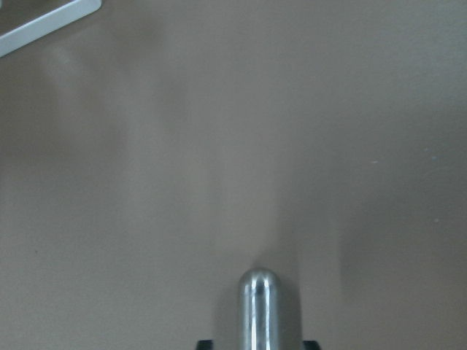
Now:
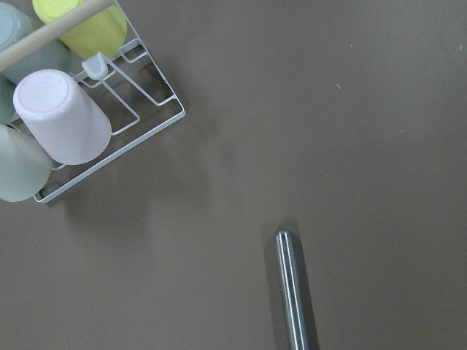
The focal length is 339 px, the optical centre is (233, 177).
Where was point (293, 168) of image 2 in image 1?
[303, 143]
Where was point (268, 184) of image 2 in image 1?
[246, 170]
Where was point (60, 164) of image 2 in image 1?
out of view
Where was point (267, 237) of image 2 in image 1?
[225, 283]
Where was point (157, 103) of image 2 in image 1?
out of view
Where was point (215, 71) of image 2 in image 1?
out of view
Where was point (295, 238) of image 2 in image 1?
[285, 293]
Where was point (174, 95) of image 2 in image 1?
out of view
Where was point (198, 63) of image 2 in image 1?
out of view
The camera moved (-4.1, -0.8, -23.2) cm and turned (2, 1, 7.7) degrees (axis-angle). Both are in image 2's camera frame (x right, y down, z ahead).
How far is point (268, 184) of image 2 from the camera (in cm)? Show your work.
In image 1: (246, 170)
Lens distortion: small
Corrected for the turn = (246, 170) rotated by (-2, -1, -7.7) degrees = (240, 181)
Disparity in x = 240 - 268 = -28 px
Pixels from centre = 240 - 233 = 7 px
Depth = (focal length · move right - pixels from centre · move ahead) / disparity = (339 · (-4.1) - 7 · (-23.2)) / (-28) = (-1389.9 - (-162.4)) / (-28) = -1227.5 / (-28) = 43.8 cm
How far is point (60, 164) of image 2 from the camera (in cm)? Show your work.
In image 1: out of view, so can't triangulate
Depth ≈ 45.8 cm
